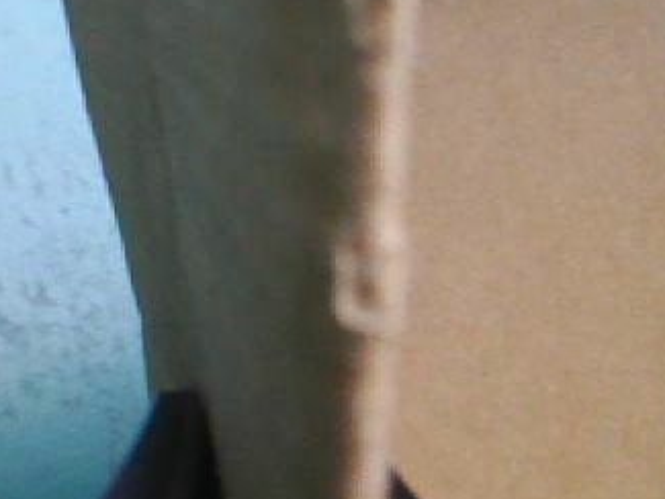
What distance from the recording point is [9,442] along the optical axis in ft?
1.066

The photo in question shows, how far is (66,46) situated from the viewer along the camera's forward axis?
1.281 ft

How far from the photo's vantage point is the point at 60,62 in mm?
386

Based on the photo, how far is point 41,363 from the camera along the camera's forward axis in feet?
1.115

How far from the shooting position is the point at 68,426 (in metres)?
0.336

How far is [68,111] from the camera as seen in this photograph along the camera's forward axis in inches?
14.98

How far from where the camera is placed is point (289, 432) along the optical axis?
3.02 inches

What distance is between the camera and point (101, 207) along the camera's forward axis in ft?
1.220
